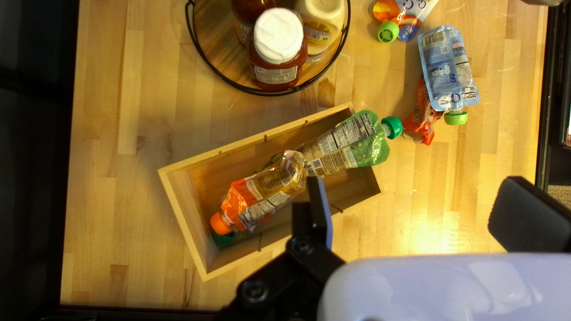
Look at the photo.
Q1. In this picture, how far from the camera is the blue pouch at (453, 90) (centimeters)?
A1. 45.8

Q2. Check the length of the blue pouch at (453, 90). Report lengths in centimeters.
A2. 13.0

